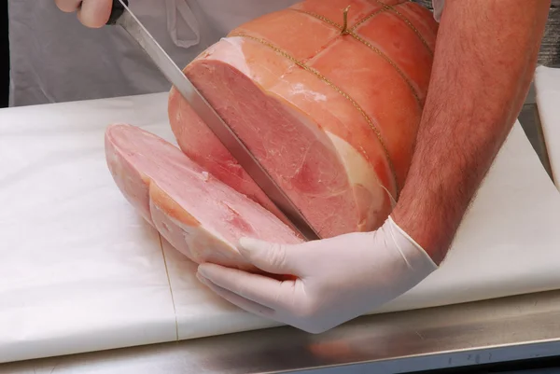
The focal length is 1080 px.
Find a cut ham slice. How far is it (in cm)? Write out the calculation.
Location: (186, 199)
Edge pixels: (105, 143), (300, 242)
Size in the image = √((300 − 105)² + (242 − 143)²) = 219 px
Physical size ≈ 18.4 cm
Distance from the camera = focal length × physical size / size in the image = 1080 × 18.4 / 219 = 90.7 cm
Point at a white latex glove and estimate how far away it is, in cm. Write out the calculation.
Location: (322, 277)
Edge pixels: (203, 283), (434, 264)
Size in the image = √((434 − 203)² + (283 − 264)²) = 232 px
Physical size ≈ 18.5 cm
Distance from the camera = focal length × physical size / size in the image = 1080 × 18.5 / 232 = 86.1 cm
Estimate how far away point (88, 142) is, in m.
1.075
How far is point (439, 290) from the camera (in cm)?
92.8
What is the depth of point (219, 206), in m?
0.919
